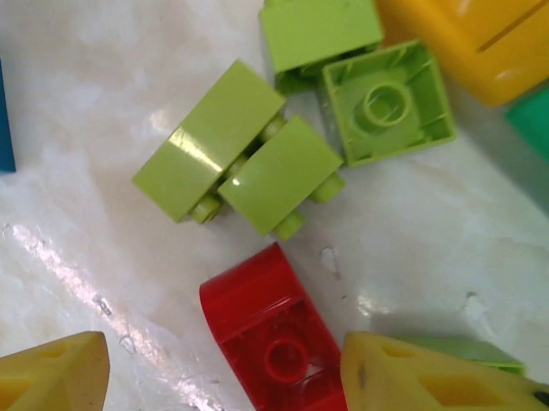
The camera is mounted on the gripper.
How far away from the fingertips is the lime green plastic brick near (318,28), in cm? A rough figure will do. Answer in JSON. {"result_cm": 9}
